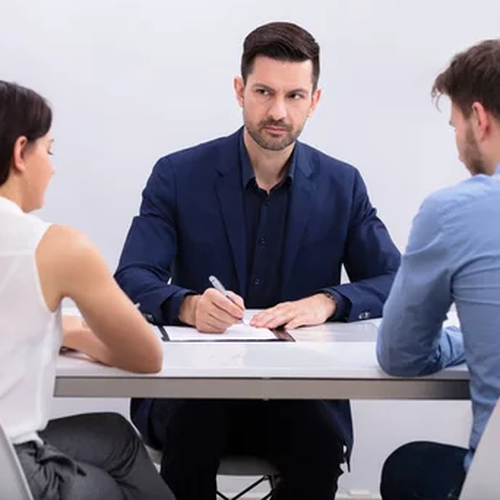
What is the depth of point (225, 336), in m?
2.711
